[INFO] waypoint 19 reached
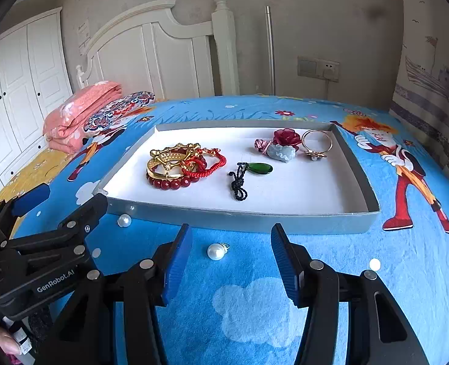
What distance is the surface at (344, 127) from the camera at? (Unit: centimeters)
approximately 30.0 cm

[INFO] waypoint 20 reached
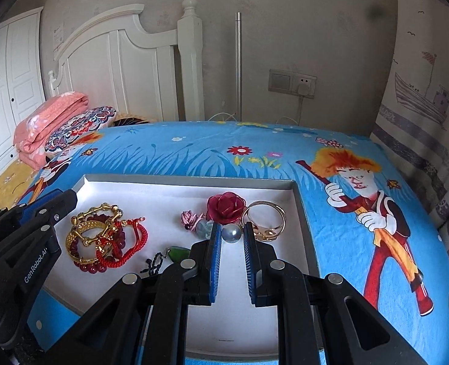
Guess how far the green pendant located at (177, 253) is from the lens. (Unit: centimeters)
approximately 16.2 cm

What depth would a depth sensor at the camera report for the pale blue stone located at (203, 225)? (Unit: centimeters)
approximately 17.7 cm

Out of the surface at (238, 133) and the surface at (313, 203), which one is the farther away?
the surface at (238, 133)

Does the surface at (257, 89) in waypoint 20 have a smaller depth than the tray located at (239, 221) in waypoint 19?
nope

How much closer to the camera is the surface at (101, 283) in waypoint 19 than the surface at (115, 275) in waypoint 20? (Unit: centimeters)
8.8 cm

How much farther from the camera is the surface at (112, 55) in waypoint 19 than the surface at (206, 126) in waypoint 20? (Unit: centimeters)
49.7 cm

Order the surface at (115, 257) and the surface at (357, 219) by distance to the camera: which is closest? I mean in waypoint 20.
the surface at (115, 257)

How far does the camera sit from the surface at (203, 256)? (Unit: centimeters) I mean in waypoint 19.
approximately 15.1 cm

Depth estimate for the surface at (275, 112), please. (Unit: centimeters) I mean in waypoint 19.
approximately 36.4 cm

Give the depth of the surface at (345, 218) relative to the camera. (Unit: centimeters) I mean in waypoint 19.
approximately 12.6 cm

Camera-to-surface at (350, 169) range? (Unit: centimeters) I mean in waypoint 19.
approximately 18.3 cm

